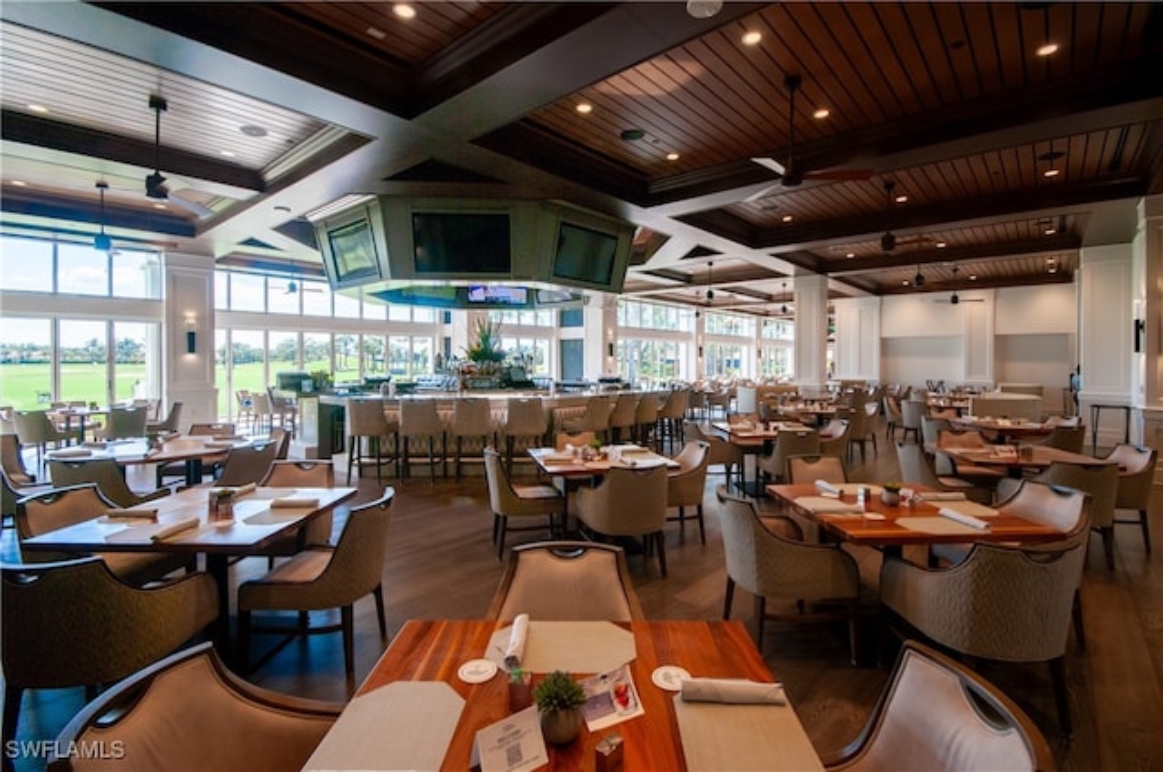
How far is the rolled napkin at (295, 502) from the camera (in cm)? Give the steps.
Endpoints: (270, 502), (319, 502)
Physical span: about 27.5 cm
Span in pixels = 319 - 270 = 49 px
Focal length: about 540 px
Depth = focal length * physical span / span in pixels = 540 * 27.5 / 49 = 303.1 cm
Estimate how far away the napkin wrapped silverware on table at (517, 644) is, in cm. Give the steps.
Endpoints: (522, 613), (511, 668)
Physical span: about 15.7 cm
Span in pixels = sqrt((522 - 511)^2 + (668 - 613)^2) = 56 px
Depth = focal length * physical span / span in pixels = 540 * 15.7 / 56 = 151.4 cm
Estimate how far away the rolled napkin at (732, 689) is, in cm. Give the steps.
Endpoints: (679, 690), (784, 693)
Physical span: about 25.7 cm
Span in pixels = sqrt((784 - 679)^2 + (693 - 690)^2) = 105 px
Depth = focal length * physical span / span in pixels = 540 * 25.7 / 105 = 132.2 cm
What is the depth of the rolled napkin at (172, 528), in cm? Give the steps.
Endpoints: (151, 540), (199, 519)
Physical span: about 25.4 cm
Span in pixels = sqrt((199 - 151)^2 + (540 - 519)^2) = 52 px
Depth = focal length * physical span / span in pixels = 540 * 25.4 / 52 = 263.8 cm
